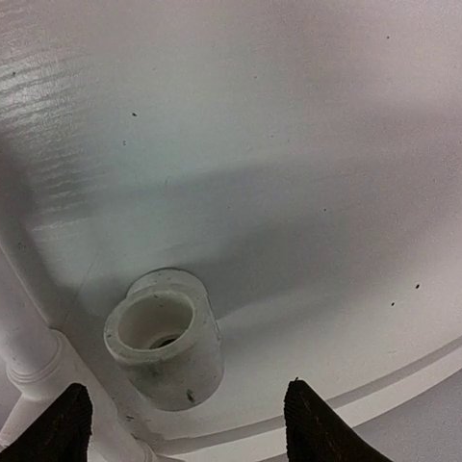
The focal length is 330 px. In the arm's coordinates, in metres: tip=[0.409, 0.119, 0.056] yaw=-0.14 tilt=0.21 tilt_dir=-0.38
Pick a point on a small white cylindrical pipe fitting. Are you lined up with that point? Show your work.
Small white cylindrical pipe fitting: pixel (168, 312)
Going straight down, the gripper lands at: (194, 392)
Gap right in the image ~ -0.004 m
Gap up in the image ~ 0.013 m
Image right, in the arm's axes = (cos(yaw), sin(yaw)) = (cos(-0.14), sin(-0.14)) = (0.990, -0.140)
Image up, in the arm's axes = (-sin(yaw), cos(yaw)) = (0.140, 0.990)
Move = gap right * image right + gap up * image up = -0.004 * (0.990, -0.140) + 0.013 * (0.140, 0.990) = (-0.002, 0.013) m
Target = tip + move = (0.409, 0.119) + (-0.002, 0.013) = (0.407, 0.132) m
Length of the move = sqrt((-0.002)**2 + 0.013**2) = 0.013 m
Lined up (within 0.02 m)? 0.013 < 0.02, so yes
